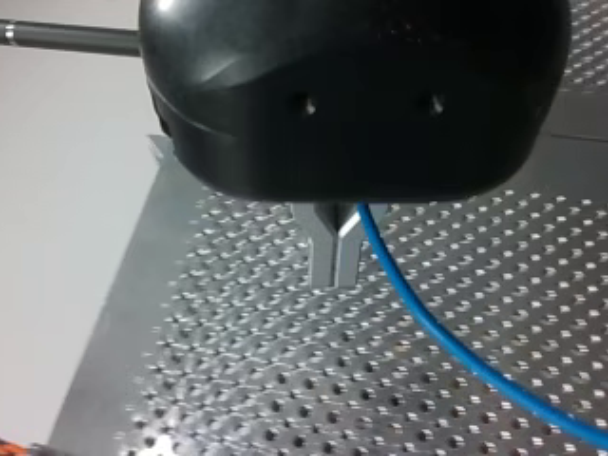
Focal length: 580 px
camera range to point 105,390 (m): 0.411
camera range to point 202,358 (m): 0.420
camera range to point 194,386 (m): 0.409
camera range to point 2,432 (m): 0.404
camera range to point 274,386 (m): 0.405
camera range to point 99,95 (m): 0.598
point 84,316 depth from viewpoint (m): 0.450
